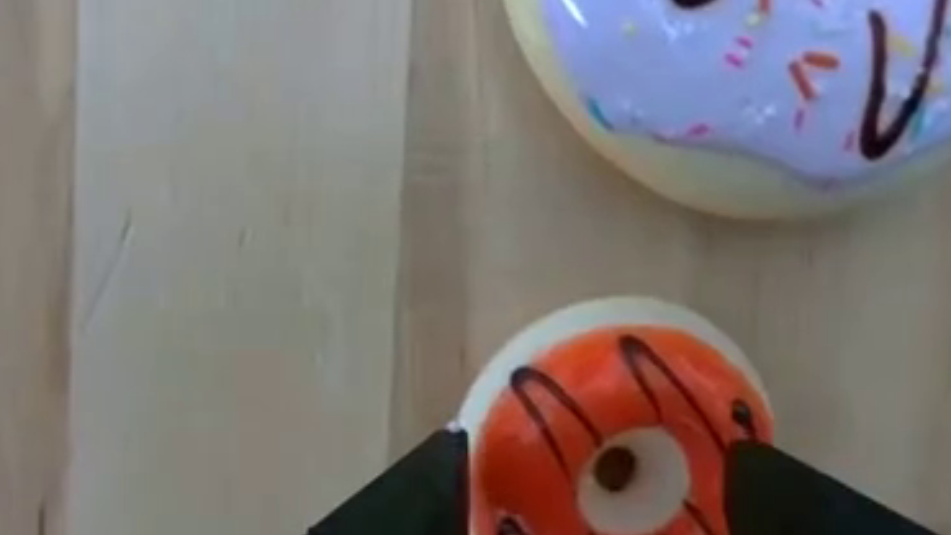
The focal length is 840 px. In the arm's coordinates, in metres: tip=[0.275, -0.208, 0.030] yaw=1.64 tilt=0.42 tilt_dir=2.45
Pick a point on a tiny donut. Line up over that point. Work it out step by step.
Tiny donut: pixel (610, 502)
Spot straight below the gripper: (604, 467)
Error right in the picture ≈ 0.002 m
Error up in the picture ≈ -0.006 m
Picture right, in the arm's axes = (cos(yaw), sin(yaw)) = (cos(1.64), sin(1.64)) = (-0.069, 0.998)
Picture up, in the arm's axes = (-sin(yaw), cos(yaw)) = (-0.998, -0.069)
Move = error right × picture right + error up × picture up = 0.002 × (-0.069, 0.998) + (-0.006) × (-0.998, -0.069) = (0.006, 0.002) m
Target = tip + move = (0.275, -0.208) + (0.006, 0.002) = (0.281, -0.206) m
Length of the move = √(0.006² + 0.002²) = 0.006 m
Lined up to begin with (within 0.02 m)? 0.006 < 0.02, so yes
